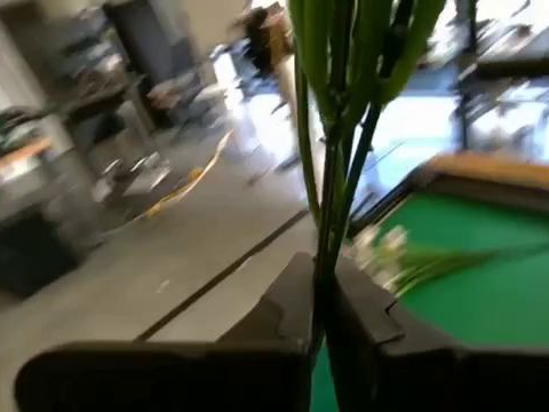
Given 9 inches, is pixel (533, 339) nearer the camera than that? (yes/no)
No
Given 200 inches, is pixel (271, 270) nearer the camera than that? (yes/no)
Yes
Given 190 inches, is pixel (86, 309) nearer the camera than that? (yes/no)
Yes
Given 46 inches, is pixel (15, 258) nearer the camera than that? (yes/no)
No
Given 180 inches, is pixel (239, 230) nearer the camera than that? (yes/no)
Yes
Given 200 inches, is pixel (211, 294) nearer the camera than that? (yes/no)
Yes
